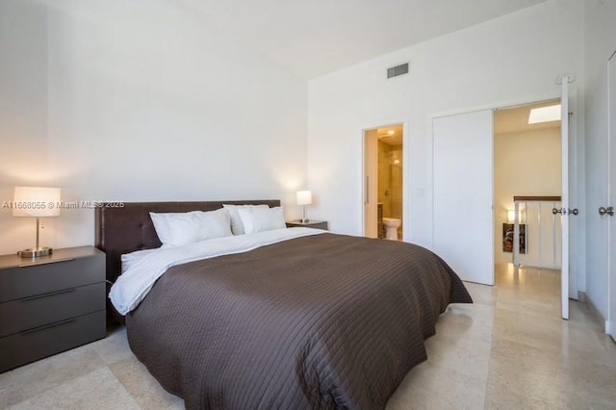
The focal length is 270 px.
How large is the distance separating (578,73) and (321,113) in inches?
124

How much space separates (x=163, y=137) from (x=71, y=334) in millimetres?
1865

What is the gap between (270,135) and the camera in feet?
13.4

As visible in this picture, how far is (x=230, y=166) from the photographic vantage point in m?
3.49

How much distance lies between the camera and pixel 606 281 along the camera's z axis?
2.09 meters

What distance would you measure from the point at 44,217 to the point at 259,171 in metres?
2.29

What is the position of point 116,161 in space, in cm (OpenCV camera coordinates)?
(-177, -41, 251)

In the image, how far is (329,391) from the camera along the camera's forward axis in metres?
0.94

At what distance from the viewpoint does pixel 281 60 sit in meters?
4.08

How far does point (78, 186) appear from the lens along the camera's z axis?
231 centimetres

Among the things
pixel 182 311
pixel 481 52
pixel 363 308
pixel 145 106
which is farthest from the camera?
pixel 481 52

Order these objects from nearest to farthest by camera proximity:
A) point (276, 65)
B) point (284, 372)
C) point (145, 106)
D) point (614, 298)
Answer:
point (284, 372)
point (614, 298)
point (145, 106)
point (276, 65)

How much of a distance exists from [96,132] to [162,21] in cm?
137

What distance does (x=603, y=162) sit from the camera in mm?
2178

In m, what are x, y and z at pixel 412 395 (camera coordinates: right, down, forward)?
(0.55, 1.01, 1.44)

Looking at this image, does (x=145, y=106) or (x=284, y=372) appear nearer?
(x=284, y=372)

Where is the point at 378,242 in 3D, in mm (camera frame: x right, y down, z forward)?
(655, 343, 2508)

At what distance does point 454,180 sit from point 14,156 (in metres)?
4.32

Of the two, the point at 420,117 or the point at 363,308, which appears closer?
the point at 363,308

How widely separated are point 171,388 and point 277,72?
408 cm

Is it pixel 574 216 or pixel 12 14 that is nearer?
pixel 12 14

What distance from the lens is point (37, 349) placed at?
70.0 inches

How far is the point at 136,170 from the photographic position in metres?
2.64
